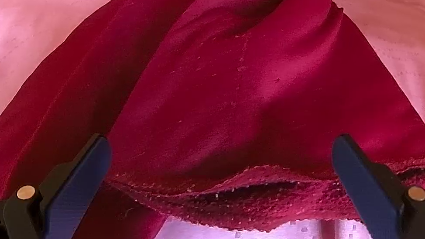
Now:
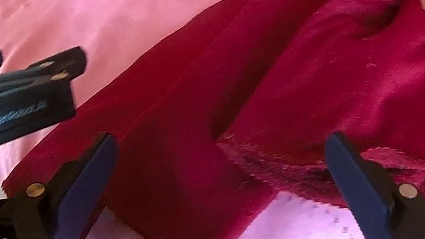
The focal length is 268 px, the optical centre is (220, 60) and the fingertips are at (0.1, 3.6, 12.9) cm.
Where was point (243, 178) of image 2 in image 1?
[128, 204]
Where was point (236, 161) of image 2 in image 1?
[117, 188]
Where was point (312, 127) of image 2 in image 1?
[178, 149]
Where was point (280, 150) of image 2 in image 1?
[148, 178]
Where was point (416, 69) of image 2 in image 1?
[310, 57]
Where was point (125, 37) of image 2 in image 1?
[12, 61]
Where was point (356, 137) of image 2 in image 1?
[228, 157]
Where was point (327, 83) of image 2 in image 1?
[192, 96]
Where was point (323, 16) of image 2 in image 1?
[193, 14]
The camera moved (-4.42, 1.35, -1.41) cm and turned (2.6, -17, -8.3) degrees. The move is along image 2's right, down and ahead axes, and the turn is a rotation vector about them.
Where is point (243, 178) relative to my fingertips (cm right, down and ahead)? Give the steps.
In image 1: (128, 204)
Lens distortion: too large to triangulate
Estimated depth ≈ 16.7 cm
Right of the camera ≈ 1.6 cm
Down from the camera ≈ 8.0 cm
From the fingertips = (right, down, depth) − fingertips = (1.6, 8.0, 16.7) − (0.1, 3.6, 12.9) = (1.5, 4.4, 3.8) cm
Would closing now pinch that exact spot? no
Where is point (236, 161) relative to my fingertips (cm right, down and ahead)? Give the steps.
In image 1: (117, 188)
Lens distortion: too large to triangulate
Estimated depth ≈ 17.2 cm
Right of the camera ≈ 1.1 cm
Down from the camera ≈ 6.9 cm
From the fingertips = (right, down, depth) − fingertips = (1.1, 6.9, 17.2) − (0.1, 3.6, 12.9) = (1.0, 3.3, 4.3) cm
Would closing now pinch that exact spot? no
